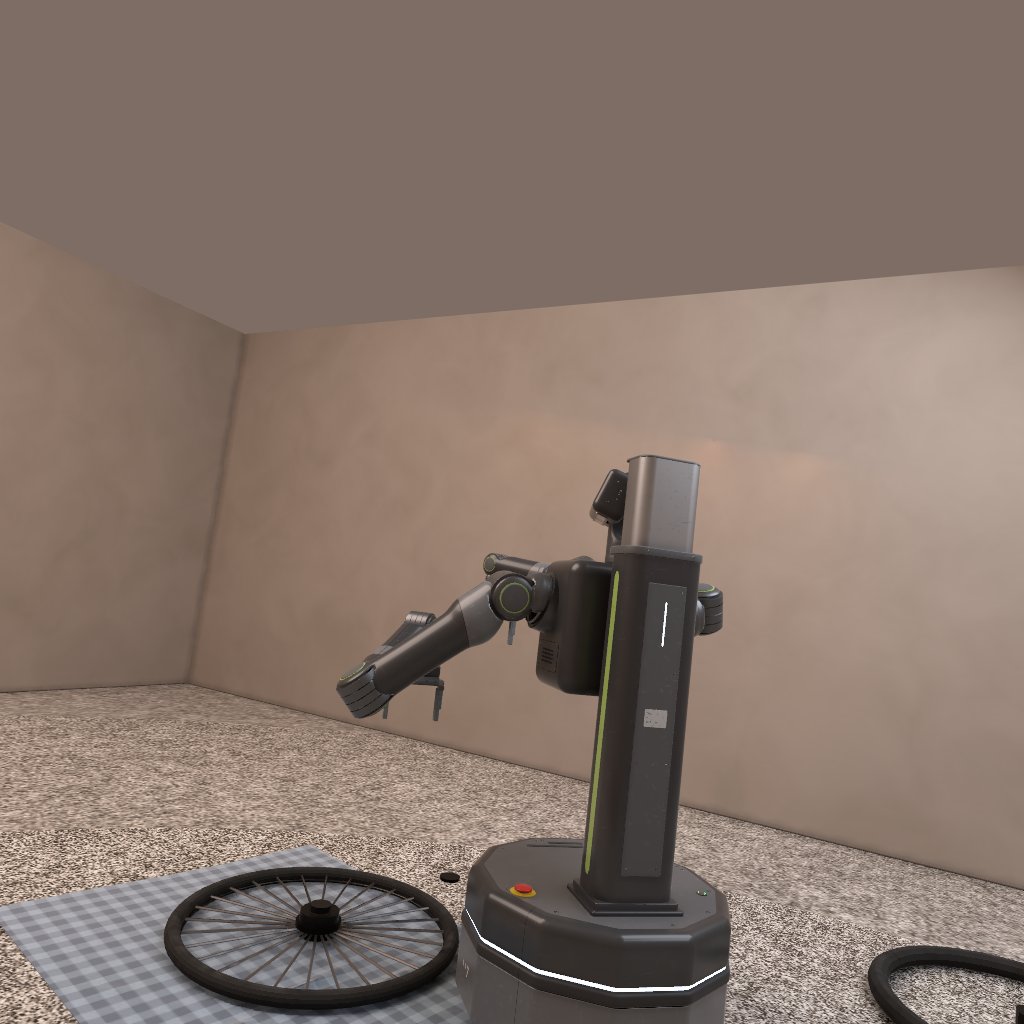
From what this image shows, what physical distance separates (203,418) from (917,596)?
4073 millimetres

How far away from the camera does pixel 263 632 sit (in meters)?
4.507

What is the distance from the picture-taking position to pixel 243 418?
4.882 m

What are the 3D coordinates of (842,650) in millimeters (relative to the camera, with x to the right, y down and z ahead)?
(1317, 552, 3001)

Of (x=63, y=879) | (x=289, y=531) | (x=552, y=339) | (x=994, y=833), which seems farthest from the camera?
(x=289, y=531)

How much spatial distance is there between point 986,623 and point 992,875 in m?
0.883

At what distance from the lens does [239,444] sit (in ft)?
15.951

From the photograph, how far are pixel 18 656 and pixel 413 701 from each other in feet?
6.664

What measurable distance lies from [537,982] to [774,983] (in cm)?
76.3

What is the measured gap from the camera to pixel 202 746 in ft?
10.587

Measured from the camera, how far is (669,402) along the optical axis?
3509 millimetres

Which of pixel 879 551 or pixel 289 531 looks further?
pixel 289 531

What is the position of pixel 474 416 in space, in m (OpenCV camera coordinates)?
(-0.200, -0.510, 4.021)

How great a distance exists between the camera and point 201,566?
480.1 centimetres

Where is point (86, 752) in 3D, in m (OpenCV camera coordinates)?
(-1.647, 0.931, 2.915)

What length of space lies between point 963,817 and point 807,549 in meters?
1.108

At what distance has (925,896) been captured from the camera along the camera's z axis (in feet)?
7.994

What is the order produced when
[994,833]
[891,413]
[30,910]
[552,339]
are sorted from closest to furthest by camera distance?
[30,910] < [994,833] < [891,413] < [552,339]

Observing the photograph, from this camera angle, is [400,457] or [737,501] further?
[400,457]

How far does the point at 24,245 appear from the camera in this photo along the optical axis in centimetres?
378.1

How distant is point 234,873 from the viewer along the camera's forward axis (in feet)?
6.406

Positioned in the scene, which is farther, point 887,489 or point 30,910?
point 887,489

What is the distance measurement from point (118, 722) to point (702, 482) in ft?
9.488
